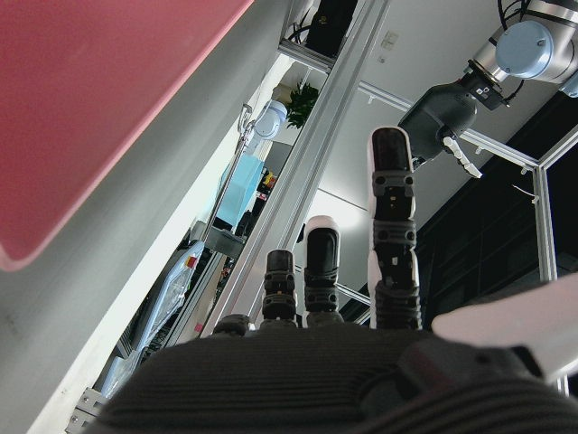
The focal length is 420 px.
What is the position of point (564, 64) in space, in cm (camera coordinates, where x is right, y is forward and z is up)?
(41.7, 63.4, 23.7)

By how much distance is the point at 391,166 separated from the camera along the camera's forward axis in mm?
179

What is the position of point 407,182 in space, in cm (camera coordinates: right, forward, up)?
(5.1, 18.0, 1.6)

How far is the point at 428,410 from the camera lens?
69 mm

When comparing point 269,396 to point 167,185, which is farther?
point 167,185

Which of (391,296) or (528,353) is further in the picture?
(391,296)

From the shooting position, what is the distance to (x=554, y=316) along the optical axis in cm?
8.1

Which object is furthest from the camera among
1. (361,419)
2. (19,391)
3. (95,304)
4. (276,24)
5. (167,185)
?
(276,24)

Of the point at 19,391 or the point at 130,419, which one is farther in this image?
the point at 19,391

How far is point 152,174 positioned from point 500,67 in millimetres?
570

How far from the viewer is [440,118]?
2.503 feet

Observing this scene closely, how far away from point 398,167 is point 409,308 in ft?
0.194

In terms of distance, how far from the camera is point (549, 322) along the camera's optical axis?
0.080 meters

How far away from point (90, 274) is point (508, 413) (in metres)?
0.513

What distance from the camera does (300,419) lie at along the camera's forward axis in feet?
0.249

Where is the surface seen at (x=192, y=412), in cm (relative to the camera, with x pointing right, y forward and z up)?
(-1.8, 7.7, -3.5)

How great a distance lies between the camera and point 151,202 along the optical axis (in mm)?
610

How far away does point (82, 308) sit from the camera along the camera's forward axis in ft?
1.713

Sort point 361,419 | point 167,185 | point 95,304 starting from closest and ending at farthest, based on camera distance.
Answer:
point 361,419
point 95,304
point 167,185

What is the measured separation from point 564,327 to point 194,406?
0.071 m

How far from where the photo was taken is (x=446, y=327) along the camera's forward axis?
8.4 cm

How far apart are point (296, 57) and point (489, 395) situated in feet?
3.756

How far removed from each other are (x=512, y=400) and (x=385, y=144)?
0.427 feet
